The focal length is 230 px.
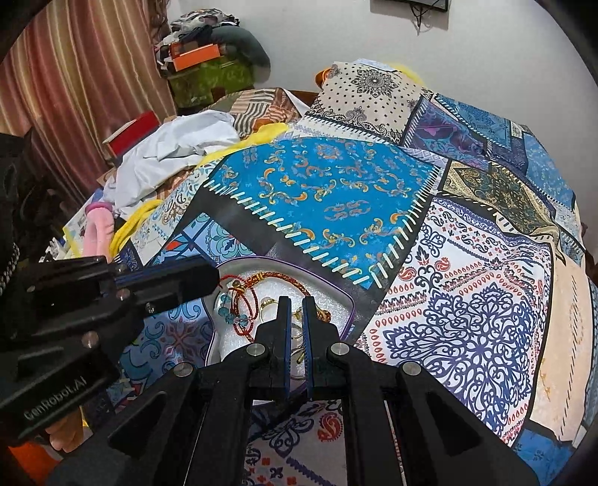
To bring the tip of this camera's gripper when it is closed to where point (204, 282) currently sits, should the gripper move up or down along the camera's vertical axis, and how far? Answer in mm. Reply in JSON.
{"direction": "up", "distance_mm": 20}

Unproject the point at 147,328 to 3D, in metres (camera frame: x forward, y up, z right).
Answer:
(0.164, -0.070, -0.125)

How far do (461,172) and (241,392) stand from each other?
0.379 m

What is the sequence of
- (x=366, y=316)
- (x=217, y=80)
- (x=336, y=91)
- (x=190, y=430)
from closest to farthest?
1. (x=190, y=430)
2. (x=366, y=316)
3. (x=336, y=91)
4. (x=217, y=80)

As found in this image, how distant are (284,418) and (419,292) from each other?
0.451 ft

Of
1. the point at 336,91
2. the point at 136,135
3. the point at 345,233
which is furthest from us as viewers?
the point at 136,135

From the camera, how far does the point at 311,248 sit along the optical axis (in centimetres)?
19.7

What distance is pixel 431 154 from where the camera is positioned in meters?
0.308

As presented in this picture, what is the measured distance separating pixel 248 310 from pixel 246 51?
1.592 meters

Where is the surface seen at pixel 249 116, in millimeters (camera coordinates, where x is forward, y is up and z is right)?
(785, 510, -161)

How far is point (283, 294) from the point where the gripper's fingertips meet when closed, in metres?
0.023

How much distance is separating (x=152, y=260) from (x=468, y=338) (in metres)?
0.285

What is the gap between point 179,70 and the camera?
97.6 cm

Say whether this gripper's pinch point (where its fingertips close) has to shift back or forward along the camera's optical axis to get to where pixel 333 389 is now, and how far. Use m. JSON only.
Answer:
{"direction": "back", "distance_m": 0.063}

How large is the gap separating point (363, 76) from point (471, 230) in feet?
1.423

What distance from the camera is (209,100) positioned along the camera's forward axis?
45.21 inches

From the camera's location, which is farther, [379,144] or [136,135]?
[136,135]

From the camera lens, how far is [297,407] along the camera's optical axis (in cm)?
11.9

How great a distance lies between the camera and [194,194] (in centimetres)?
25.1

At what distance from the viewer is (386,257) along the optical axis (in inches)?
7.18

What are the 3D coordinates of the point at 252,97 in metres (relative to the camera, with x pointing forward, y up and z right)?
(0.832, 0.644, -0.167)

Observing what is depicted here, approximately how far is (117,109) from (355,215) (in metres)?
1.752

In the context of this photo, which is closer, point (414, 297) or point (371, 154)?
point (414, 297)

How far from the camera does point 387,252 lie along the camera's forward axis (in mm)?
184

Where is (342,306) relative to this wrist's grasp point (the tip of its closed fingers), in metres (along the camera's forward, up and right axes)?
(0.008, 0.000, 0.030)

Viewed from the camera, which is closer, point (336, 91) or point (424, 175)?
point (424, 175)

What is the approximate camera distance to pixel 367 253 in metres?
0.187
